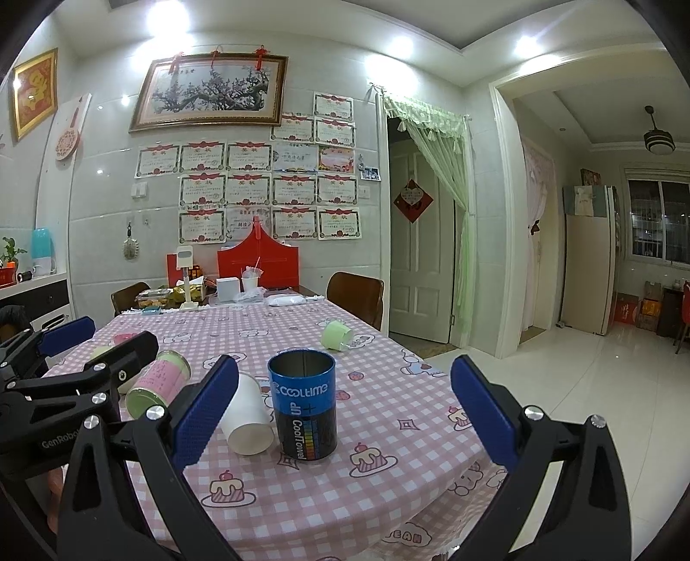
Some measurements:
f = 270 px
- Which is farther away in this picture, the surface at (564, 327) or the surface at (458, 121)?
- the surface at (564, 327)
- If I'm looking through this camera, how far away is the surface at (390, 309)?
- 2.73 m
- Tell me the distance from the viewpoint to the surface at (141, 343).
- 0.11 m
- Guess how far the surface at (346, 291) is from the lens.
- 1.16 m
